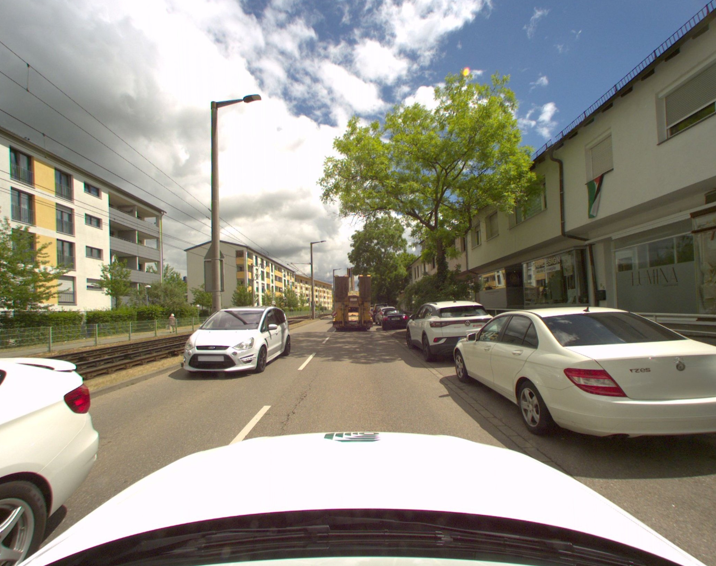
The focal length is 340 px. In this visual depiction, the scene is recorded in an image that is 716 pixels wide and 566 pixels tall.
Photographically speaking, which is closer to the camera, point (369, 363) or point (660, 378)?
point (660, 378)

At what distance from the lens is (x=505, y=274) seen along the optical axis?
18.2 m

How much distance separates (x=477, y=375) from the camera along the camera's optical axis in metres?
5.72

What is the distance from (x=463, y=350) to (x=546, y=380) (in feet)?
9.39

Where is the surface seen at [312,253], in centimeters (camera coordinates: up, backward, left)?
(364, -4213, 585)

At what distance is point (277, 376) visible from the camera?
745 cm

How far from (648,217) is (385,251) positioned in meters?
34.1

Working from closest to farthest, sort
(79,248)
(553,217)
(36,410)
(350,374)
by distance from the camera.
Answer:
(36,410) < (350,374) < (553,217) < (79,248)

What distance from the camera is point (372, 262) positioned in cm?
4318

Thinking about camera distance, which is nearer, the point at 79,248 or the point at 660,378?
the point at 660,378

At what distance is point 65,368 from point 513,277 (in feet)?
62.1

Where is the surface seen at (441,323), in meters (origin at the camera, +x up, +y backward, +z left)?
(-1.01, -8.55, -2.09)

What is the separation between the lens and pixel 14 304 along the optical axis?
18.2 meters

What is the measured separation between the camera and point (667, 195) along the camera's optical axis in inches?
340

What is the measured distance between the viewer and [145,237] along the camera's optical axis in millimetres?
37619

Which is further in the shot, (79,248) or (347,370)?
(79,248)

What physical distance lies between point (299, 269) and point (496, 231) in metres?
28.4

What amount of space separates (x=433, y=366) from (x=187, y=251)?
6739cm

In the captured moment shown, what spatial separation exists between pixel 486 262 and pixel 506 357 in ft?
52.2

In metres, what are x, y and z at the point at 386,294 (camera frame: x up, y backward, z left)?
(-1.64, -46.45, -3.75)

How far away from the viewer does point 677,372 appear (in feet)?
10.4

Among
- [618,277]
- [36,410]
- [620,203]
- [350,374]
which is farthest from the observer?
[618,277]

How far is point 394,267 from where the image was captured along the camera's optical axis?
44.6m
